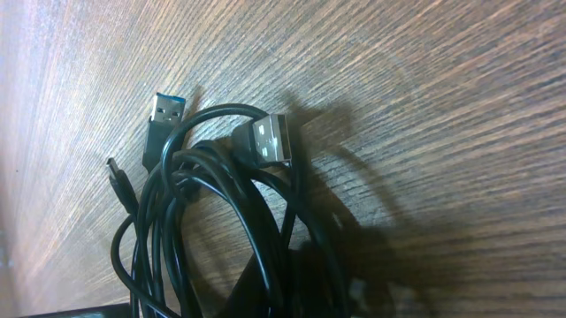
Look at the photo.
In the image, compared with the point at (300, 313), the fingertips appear higher.
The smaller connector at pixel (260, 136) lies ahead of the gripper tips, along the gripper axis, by 0.010 meters.
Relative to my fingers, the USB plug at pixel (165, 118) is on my left.
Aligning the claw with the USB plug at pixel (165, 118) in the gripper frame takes 0.051 meters to the left and 0.034 meters up.
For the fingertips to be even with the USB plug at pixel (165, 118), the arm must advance 0.051 meters.
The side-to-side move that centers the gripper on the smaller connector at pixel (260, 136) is 0.006 meters to the left.
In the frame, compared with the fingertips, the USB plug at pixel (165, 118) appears higher.
